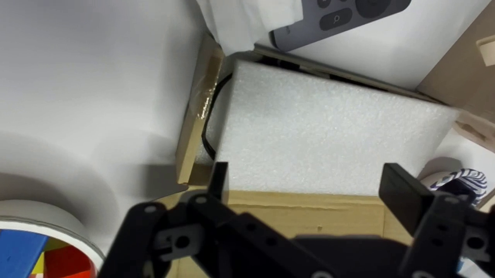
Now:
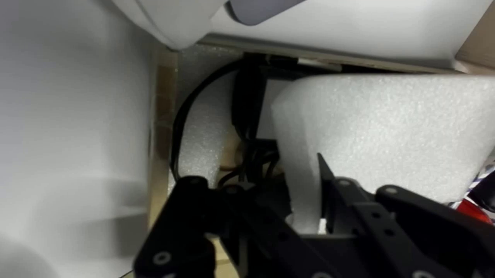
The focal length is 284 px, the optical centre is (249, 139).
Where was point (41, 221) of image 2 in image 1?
[100, 157]
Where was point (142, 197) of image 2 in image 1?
[171, 152]
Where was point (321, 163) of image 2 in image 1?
moved
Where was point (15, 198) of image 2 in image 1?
[88, 136]
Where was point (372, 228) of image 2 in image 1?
on the gripper
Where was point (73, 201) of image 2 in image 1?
[124, 146]
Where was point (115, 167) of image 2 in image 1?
[158, 126]
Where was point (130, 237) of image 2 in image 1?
[156, 182]
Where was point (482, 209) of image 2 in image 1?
hidden
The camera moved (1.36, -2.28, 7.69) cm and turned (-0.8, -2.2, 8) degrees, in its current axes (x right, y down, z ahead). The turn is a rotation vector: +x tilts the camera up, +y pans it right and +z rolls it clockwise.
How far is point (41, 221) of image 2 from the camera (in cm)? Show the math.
In image 1: (100, 157)
Lens distortion: small
Without the rotation = (100, 157) rotated by (0.8, 2.2, -8) degrees = (117, 172)
Shift in x = 117 − 41 = 76 px
Pixels from centre = 117 − 249 = -132 px
Depth = (focal length × move right − pixels from centre × move ahead) / shift = (284 × 1.36 − (-132) × 7.69) / 76 = (386.24 − (-1015.08)) / 76 = 1401.32 / 76 = 18.4 cm
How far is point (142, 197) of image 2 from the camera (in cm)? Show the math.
In image 1: (171, 152)
Lens distortion: small
Without the rotation = (171, 152) rotated by (0.8, 2.2, -8) degrees = (185, 158)
Shift in x = 185 − 142 = 43 px
Pixels from centre = 185 − 249 = -64 px
Depth = (focal length × move right − pixels from centre × move ahead) / shift = (284 × 1.36 − (-64) × 7.69) / 43 = (386.24 − (-492.16)) / 43 = 878.4 / 43 = 20.4 cm
